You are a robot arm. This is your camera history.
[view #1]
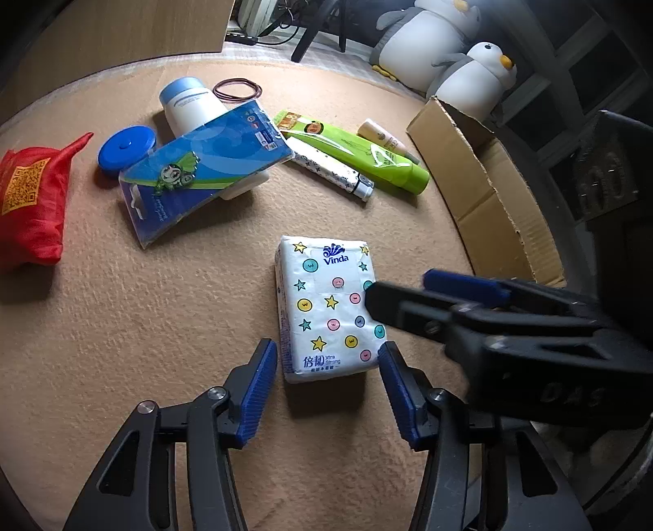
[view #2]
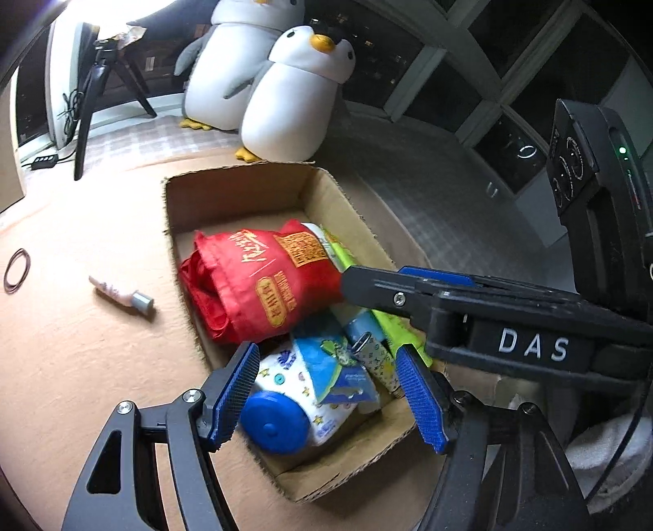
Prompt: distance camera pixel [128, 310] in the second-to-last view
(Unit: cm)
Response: 10.8cm

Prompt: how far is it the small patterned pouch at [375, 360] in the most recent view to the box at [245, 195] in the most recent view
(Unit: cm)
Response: 20.4cm

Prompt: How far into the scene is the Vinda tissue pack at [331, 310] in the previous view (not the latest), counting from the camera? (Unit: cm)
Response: 12.6cm

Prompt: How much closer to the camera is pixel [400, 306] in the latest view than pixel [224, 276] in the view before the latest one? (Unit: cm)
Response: 3.7cm

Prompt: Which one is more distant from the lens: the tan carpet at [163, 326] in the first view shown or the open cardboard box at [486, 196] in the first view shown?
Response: the open cardboard box

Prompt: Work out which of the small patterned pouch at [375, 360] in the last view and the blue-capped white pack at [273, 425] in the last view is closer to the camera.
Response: the blue-capped white pack

